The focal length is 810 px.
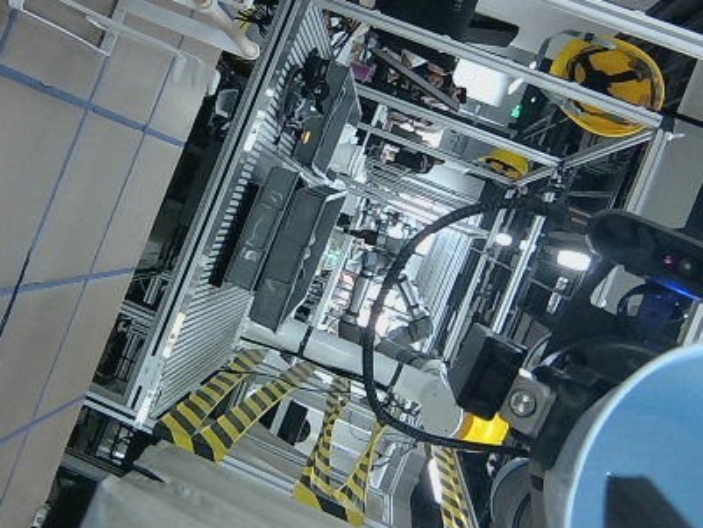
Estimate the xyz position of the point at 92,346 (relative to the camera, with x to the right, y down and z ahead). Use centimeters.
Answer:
(-44.0, 14.0, 136.4)

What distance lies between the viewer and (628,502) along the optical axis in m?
0.143

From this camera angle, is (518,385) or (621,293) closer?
(518,385)

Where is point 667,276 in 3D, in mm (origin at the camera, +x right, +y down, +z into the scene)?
(139, 5, 374)

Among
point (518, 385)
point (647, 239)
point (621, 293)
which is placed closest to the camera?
point (518, 385)

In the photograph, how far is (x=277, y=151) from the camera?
7.432ft

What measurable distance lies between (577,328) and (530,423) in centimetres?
8.9

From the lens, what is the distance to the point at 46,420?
1.292 meters

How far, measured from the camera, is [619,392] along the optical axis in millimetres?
280

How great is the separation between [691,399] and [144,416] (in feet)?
5.982

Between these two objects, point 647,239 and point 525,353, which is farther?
point 647,239

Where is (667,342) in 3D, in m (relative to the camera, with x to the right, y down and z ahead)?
(0.140, 0.035, 0.378)

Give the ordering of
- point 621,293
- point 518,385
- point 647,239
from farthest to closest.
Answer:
point 621,293 > point 647,239 > point 518,385

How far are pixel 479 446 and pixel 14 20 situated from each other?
0.582 meters

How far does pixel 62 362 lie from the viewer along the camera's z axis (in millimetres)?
1243

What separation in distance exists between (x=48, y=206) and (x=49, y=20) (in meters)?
0.264

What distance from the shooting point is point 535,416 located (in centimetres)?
31.2

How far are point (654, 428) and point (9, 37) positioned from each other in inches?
25.62

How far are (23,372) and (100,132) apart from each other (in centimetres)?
35.3

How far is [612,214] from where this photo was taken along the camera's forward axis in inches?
15.56

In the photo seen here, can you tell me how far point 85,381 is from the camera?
4.644ft

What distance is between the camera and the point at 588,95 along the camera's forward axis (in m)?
1.829
